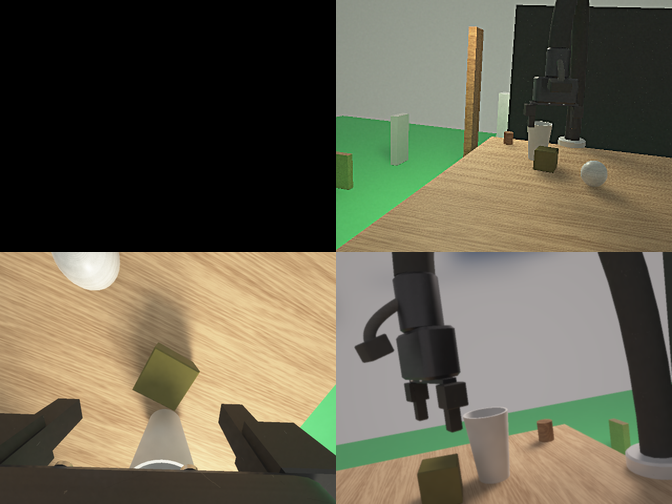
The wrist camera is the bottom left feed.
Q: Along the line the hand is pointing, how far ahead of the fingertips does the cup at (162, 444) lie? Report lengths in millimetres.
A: 23 millimetres.
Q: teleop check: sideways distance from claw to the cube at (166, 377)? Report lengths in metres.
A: Right 0.010 metres.
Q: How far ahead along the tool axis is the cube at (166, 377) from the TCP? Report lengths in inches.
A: 2.1 inches.
